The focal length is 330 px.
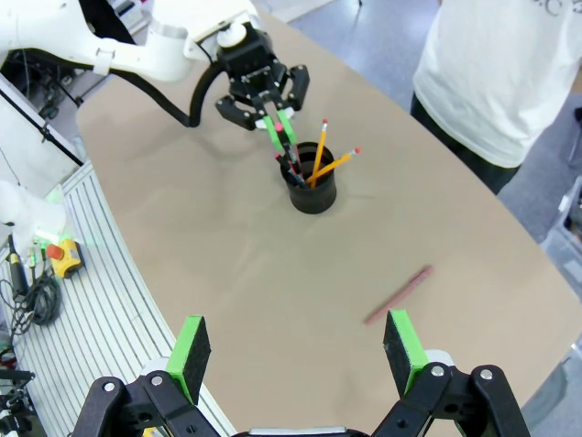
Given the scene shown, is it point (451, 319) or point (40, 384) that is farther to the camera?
point (40, 384)

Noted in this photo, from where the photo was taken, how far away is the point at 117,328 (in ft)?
2.29

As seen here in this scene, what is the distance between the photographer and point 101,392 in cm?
8.3

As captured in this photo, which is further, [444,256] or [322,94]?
[322,94]

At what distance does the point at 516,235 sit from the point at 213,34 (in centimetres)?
57.9

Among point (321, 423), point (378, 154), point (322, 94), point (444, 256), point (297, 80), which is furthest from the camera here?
point (322, 94)

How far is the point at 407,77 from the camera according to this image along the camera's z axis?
5.954 ft

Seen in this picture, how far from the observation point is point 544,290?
17.67 inches

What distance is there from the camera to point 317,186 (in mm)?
489

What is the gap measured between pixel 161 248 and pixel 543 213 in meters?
1.71

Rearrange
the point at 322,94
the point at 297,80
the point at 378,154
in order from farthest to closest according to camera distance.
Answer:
the point at 322,94 > the point at 378,154 > the point at 297,80

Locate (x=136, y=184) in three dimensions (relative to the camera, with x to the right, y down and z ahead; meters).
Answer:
(-0.331, -0.074, 0.659)

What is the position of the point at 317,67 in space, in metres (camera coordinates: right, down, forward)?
(0.059, -0.338, 0.692)

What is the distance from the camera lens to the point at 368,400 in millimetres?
447

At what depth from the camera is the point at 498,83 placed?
19.94 inches

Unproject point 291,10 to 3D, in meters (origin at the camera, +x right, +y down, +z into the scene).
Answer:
(-0.001, -1.595, 2.210)

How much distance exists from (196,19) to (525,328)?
26.99 inches

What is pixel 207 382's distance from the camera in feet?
1.62

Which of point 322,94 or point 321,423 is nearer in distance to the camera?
point 321,423

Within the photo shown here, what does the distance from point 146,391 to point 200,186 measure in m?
0.56

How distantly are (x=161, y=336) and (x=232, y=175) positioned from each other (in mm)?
390

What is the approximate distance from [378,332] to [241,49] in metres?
0.45

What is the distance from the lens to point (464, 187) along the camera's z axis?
0.54 metres
